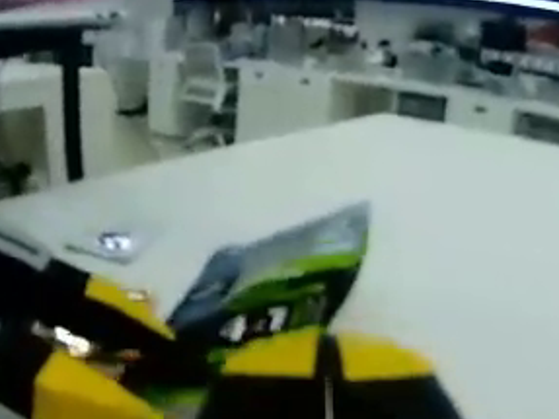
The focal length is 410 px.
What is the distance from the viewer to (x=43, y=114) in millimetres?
1608

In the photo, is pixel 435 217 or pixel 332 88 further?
pixel 332 88

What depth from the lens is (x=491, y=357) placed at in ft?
0.621

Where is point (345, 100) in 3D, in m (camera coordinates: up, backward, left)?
(0.756, -2.734, -0.455)

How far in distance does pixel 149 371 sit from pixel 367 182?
357 mm

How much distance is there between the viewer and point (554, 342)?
0.633 feet

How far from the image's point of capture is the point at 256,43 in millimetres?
4390

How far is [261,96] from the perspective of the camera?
2838mm

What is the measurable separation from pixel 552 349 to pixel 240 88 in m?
2.939

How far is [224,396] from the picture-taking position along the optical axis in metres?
0.078

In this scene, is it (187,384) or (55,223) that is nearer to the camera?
(187,384)

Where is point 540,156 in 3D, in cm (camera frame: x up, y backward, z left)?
(9.0, -67.0, -50.3)

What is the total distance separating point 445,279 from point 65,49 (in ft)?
2.158

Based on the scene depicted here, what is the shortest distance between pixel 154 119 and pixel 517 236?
3.708m

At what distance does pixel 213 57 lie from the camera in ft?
10.508

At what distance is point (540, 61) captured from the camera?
3.779m

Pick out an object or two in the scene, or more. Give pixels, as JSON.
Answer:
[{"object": "pouch", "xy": [267, 279]}]

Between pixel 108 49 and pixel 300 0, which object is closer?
pixel 108 49
